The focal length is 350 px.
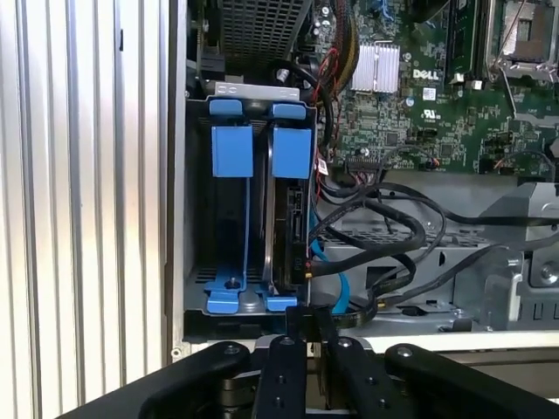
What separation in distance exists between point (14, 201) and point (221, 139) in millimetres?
234

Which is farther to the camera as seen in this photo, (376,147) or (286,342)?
(376,147)

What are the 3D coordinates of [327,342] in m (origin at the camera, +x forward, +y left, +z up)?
(0.113, -0.016, -0.042)

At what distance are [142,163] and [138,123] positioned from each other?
0.036 meters

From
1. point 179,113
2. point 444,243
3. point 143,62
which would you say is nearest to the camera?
point 179,113

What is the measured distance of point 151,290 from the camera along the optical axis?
323 millimetres

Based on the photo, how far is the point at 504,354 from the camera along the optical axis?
19.9cm

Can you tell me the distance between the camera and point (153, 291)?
32.4cm

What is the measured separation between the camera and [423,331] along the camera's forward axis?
21.1 cm

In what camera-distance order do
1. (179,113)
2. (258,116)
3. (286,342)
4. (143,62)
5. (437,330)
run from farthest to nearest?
(143,62) → (437,330) → (258,116) → (179,113) → (286,342)

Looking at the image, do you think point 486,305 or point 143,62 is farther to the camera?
point 143,62

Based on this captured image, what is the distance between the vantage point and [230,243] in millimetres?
311

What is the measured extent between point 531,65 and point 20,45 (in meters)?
0.473

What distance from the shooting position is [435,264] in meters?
0.265

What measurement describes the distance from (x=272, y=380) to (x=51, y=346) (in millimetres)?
315

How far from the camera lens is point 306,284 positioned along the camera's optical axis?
194mm

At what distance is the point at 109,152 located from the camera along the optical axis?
30.8cm

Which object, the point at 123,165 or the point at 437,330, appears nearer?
the point at 437,330

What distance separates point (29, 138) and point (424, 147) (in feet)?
1.185

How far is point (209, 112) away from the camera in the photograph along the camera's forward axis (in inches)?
6.92

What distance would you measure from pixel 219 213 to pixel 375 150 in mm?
158

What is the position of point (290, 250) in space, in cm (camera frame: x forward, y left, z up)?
(19.2, -0.6, -2.0)

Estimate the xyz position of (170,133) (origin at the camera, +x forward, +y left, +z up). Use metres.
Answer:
(0.168, 0.053, 0.040)
